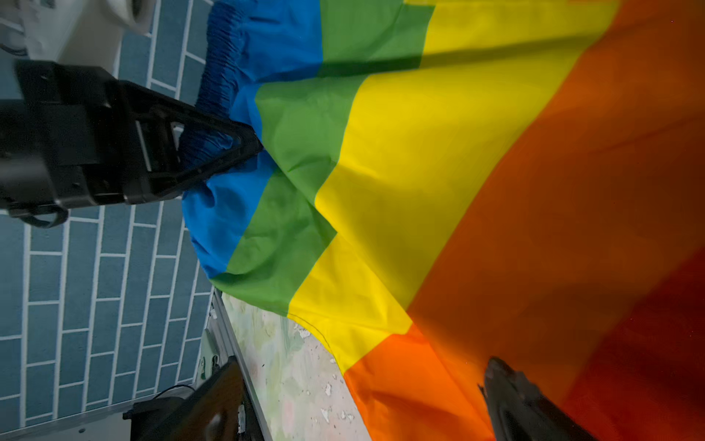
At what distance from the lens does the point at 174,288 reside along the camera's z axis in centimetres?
55.9

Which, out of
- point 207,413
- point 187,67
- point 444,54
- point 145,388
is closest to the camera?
point 207,413

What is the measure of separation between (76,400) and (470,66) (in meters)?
0.865

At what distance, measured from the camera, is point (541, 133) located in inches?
4.38

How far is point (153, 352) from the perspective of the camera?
580 millimetres

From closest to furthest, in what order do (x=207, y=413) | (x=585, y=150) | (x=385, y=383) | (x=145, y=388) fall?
1. (x=207, y=413)
2. (x=585, y=150)
3. (x=385, y=383)
4. (x=145, y=388)

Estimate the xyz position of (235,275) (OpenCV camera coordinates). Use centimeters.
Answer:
(-9.2, 3.4, 18.6)

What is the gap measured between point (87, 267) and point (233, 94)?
527 millimetres

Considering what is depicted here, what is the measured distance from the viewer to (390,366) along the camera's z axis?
16.1cm

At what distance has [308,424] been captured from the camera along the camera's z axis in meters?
0.276

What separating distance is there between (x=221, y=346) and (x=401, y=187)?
1.841 feet

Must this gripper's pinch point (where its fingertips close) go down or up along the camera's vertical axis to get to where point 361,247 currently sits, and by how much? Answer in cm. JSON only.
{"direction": "up", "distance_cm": 4.0}

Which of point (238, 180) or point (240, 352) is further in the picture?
point (240, 352)

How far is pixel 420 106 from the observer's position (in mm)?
127

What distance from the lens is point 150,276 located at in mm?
522

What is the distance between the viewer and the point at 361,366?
6.80 inches

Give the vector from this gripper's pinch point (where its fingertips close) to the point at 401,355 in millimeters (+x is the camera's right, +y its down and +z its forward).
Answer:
(29, 25, 64)

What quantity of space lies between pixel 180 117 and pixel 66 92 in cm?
4.7

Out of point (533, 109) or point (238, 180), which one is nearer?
point (533, 109)

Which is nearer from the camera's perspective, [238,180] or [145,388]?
[238,180]

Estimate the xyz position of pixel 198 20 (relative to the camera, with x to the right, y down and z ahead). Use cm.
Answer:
(-27.8, -33.7, 42.8)

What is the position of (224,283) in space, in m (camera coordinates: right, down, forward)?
(-0.101, 0.039, 0.186)

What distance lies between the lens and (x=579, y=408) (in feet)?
0.330

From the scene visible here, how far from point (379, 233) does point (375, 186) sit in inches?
1.01

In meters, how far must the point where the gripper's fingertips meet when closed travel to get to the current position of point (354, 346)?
0.085

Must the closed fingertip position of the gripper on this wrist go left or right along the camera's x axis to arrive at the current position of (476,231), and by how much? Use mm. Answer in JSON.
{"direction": "right", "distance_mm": 61}

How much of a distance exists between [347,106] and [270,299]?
134mm
